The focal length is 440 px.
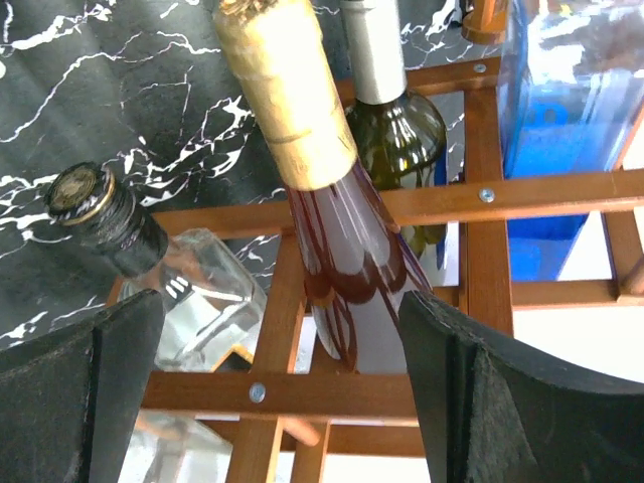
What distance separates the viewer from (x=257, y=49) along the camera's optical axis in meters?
0.118

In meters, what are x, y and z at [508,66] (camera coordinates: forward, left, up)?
(0.232, -0.098, 0.091)

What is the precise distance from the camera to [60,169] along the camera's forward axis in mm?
237

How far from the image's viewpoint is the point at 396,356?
228 mm

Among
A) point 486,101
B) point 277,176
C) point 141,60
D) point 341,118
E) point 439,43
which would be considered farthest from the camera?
point 439,43

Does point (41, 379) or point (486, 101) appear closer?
point (41, 379)

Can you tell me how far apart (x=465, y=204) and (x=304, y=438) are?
170 mm

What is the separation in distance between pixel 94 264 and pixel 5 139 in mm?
101

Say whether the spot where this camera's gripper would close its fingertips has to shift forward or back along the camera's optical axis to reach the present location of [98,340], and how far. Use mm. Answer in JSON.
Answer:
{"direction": "back", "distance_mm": 50}

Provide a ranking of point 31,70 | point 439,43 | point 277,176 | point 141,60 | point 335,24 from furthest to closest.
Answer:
1. point 439,43
2. point 277,176
3. point 335,24
4. point 141,60
5. point 31,70

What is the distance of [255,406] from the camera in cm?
19.6

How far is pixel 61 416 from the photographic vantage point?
0.083m

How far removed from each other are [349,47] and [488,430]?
19.0 cm

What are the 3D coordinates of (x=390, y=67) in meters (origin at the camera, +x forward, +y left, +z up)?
(0.223, -0.035, 0.088)

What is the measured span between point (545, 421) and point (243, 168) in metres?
0.283

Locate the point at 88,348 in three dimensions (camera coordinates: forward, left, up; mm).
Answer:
(94, 52, -24)

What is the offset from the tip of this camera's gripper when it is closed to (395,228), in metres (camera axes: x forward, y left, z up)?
(0.055, -0.048, 0.025)

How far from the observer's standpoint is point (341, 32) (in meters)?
0.303

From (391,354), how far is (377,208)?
0.085 metres

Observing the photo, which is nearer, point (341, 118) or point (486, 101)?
point (341, 118)

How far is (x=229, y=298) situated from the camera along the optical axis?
0.722ft

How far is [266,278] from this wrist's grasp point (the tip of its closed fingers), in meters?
0.264

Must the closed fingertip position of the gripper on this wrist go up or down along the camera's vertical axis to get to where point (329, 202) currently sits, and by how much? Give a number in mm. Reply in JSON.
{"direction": "up", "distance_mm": 34}

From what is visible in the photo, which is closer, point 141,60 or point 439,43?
point 141,60

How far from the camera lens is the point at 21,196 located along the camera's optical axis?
0.761 ft

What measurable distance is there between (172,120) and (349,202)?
0.495 feet

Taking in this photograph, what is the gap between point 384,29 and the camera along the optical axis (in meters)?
0.206
